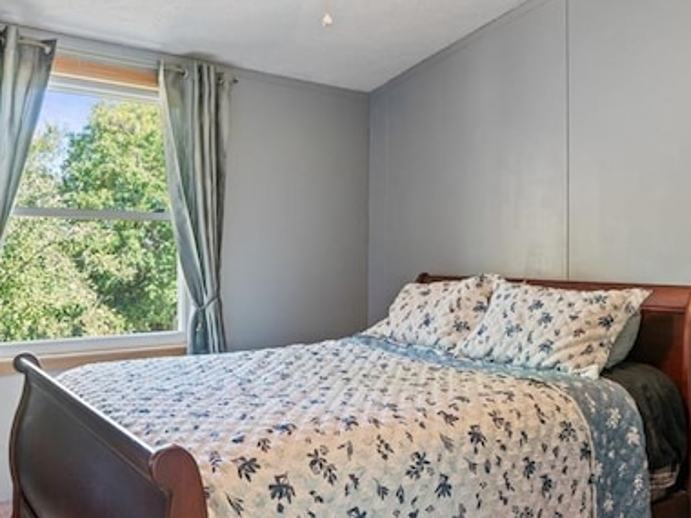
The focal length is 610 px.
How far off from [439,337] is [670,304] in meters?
0.98

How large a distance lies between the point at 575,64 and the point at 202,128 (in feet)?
6.60

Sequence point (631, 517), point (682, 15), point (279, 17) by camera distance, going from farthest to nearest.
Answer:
1. point (279, 17)
2. point (682, 15)
3. point (631, 517)

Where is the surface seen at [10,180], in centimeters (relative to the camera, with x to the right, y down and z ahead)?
(-165, -38, 292)

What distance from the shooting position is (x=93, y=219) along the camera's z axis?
132 inches

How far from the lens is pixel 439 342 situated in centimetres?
290

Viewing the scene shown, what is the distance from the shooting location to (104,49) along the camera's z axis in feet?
10.9

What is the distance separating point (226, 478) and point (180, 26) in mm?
2556

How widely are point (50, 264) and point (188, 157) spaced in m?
0.96

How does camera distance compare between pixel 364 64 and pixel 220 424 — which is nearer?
pixel 220 424

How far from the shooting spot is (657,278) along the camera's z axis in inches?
102

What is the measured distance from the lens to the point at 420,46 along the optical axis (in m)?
3.58

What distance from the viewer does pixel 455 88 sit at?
142 inches

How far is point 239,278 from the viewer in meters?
3.76

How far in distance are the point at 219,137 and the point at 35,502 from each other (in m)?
2.19

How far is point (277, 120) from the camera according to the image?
3931 millimetres

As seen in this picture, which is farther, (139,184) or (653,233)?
(139,184)

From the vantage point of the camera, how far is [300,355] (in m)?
2.77

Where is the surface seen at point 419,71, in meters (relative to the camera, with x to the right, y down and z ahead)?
(0.46, -1.19, 3.90)

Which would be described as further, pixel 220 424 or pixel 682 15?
pixel 682 15

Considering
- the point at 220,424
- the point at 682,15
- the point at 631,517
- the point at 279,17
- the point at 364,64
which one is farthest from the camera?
the point at 364,64

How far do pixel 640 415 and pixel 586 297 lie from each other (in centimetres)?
50

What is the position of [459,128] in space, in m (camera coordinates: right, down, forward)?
(0.66, -0.77, 3.60)
